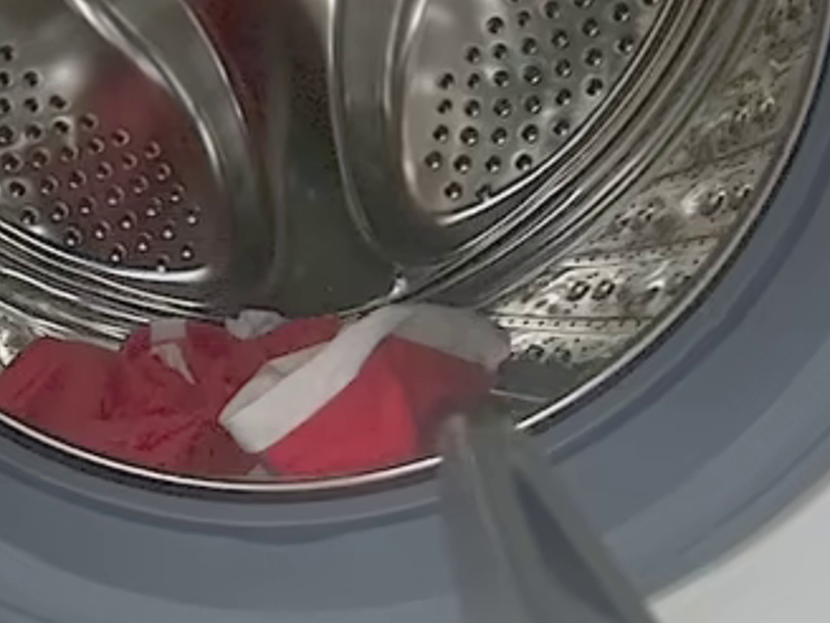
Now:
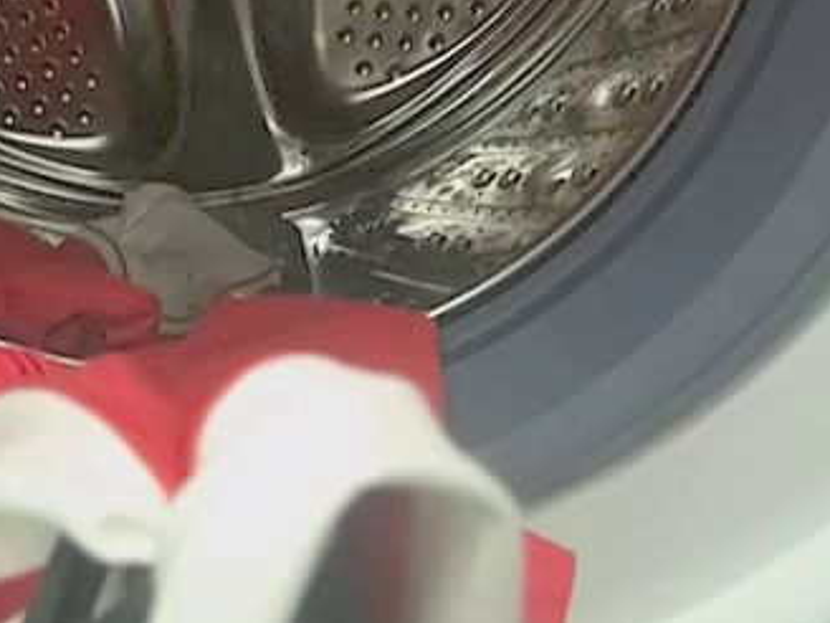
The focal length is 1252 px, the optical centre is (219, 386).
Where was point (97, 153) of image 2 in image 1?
[199, 284]
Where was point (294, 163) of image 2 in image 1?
[393, 286]
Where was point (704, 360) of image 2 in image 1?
[797, 452]
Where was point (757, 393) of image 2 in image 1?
out of view
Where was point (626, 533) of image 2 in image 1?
out of view
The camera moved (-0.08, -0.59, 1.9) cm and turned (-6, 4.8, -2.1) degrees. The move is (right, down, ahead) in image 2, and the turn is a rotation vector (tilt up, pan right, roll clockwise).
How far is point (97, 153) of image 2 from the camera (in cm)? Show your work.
Same point in image 1: (199, 284)
Lens distortion: small
With the camera's turn undone = (199, 284) rotated by (6, -4.8, 2.1) degrees = (99, 147)
Shift in y = 147 − 153 = -6 px, too small to triangulate
Estimated depth ≈ 70.9 cm
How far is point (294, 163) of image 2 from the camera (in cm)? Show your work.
Same point in image 1: (393, 286)
Lens distortion: small
With the camera's turn undone = (393, 286) rotated by (6, -4.8, 2.1) degrees = (295, 158)
Shift in y = 158 − 163 = -5 px, too small to triangulate
Estimated depth ≈ 71.8 cm
